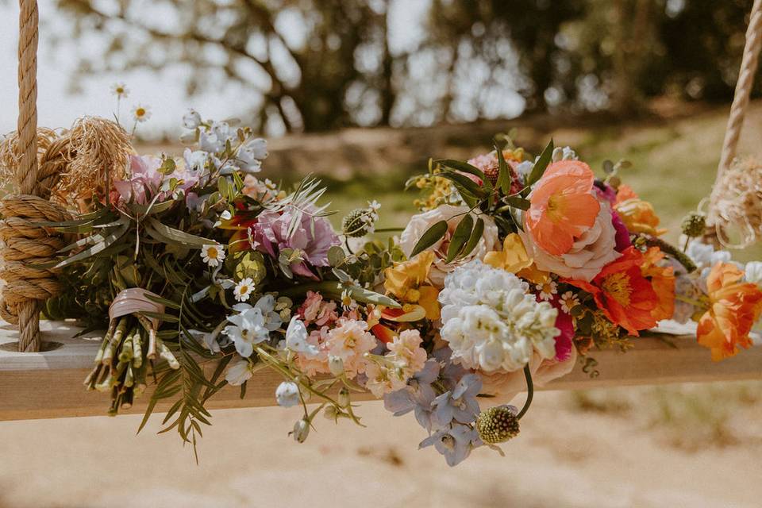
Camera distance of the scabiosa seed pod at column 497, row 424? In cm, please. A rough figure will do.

About 64cm.

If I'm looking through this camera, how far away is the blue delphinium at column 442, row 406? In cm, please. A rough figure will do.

About 68cm.

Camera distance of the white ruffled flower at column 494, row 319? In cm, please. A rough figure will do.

About 60cm.

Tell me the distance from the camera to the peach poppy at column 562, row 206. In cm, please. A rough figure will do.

About 68cm.

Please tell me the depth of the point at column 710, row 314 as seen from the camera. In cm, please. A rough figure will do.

About 84cm.

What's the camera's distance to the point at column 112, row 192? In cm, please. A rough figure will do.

About 70cm.

